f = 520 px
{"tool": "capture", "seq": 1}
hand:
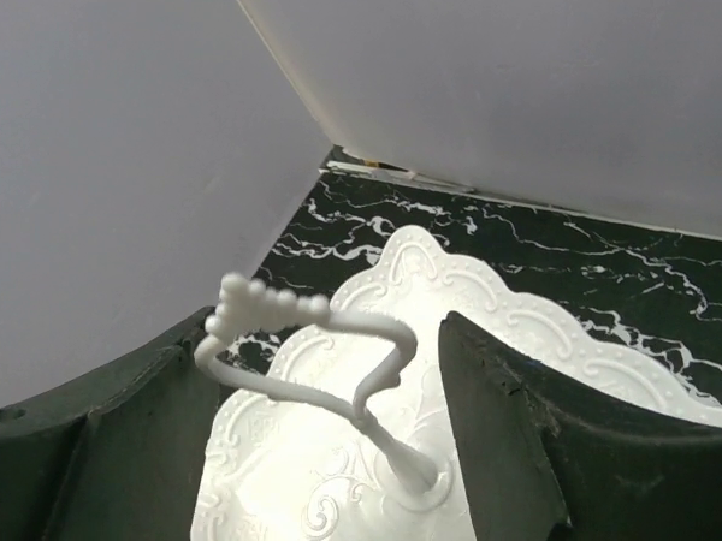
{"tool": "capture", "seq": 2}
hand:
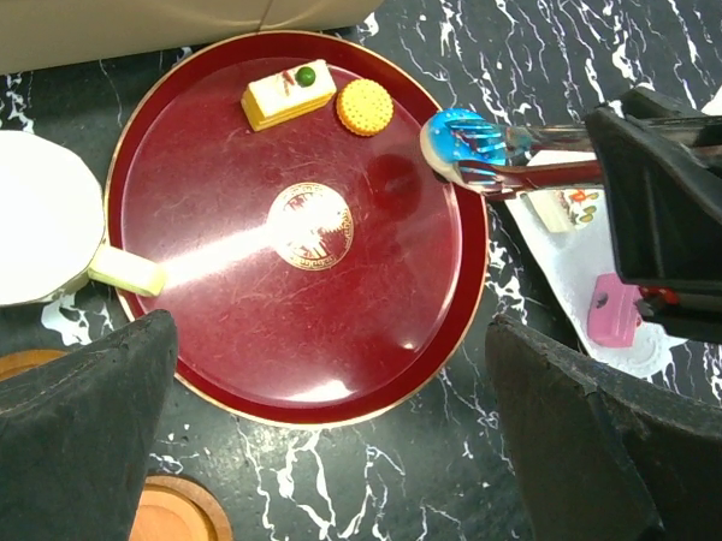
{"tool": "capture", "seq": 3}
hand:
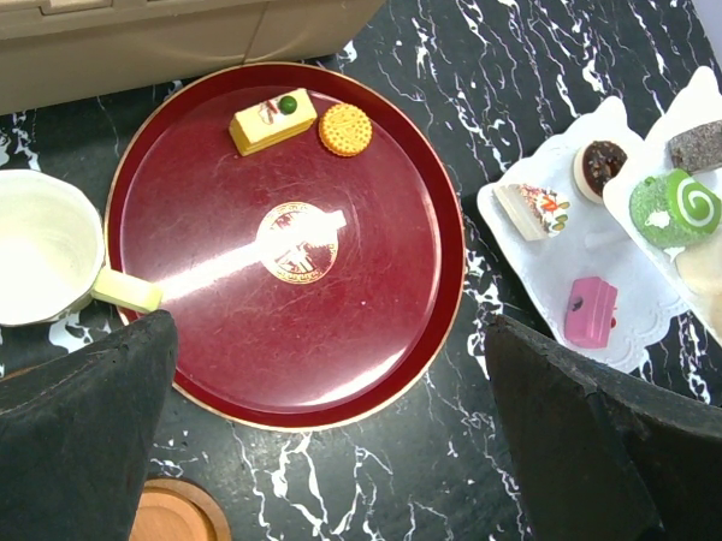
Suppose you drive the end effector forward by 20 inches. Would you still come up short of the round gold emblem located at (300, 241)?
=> No.
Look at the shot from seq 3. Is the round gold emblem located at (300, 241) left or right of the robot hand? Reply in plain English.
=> Left, no doubt.
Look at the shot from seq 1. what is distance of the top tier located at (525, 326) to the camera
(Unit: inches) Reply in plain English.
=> The top tier located at (525, 326) sits about 7.1 inches away.
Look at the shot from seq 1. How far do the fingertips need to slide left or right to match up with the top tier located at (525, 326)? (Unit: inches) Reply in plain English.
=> I'd say 2.7 inches right.
